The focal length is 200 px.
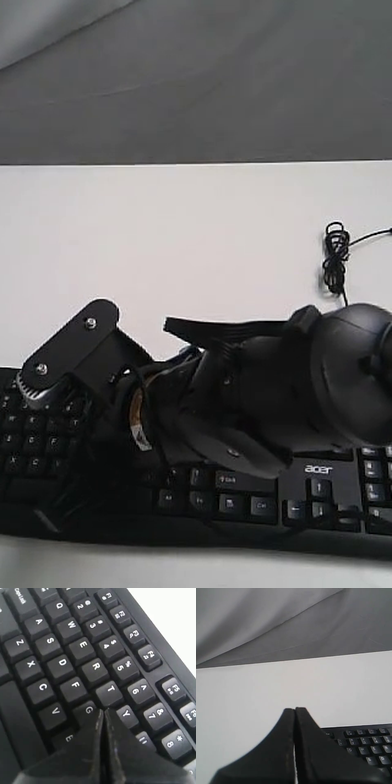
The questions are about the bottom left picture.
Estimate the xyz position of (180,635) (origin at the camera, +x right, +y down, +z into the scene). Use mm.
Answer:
(69, -43, 168)

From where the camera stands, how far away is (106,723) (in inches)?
3.85

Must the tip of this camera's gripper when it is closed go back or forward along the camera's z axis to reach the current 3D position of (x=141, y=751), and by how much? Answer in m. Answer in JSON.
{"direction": "back", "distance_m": 0.050}

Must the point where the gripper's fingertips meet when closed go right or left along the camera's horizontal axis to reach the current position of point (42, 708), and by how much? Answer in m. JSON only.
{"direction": "left", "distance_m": 0.039}

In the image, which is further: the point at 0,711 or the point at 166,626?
the point at 166,626

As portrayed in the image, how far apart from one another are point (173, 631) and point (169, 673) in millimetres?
50

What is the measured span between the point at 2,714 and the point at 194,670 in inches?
5.65

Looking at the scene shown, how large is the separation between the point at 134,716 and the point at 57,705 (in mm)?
49

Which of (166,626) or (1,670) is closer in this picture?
(1,670)

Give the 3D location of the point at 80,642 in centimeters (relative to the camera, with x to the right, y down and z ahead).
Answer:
(-1.3, -3.1, 14.1)

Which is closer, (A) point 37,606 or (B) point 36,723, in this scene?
(B) point 36,723

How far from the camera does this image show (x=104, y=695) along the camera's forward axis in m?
0.13

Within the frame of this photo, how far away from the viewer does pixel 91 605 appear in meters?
0.15

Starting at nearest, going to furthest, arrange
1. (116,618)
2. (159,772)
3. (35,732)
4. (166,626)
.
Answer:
1. (159,772)
2. (35,732)
3. (116,618)
4. (166,626)

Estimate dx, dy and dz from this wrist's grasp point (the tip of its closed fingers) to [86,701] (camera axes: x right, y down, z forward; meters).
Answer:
(-0.011, -0.019, 0.010)

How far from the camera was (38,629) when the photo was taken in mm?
145

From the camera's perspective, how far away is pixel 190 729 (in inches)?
4.91

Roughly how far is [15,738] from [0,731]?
0.01 m

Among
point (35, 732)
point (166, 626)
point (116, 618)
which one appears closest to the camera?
point (35, 732)

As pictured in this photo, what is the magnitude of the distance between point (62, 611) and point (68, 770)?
12.3 centimetres

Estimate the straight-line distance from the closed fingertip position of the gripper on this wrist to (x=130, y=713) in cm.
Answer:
2.2

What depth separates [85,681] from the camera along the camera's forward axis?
135mm

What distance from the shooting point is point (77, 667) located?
0.14m

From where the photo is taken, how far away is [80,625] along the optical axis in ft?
0.48

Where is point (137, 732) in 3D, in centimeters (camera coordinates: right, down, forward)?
(2.4, 2.9, 12.6)

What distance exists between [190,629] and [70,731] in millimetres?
130

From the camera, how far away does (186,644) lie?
16.6 cm
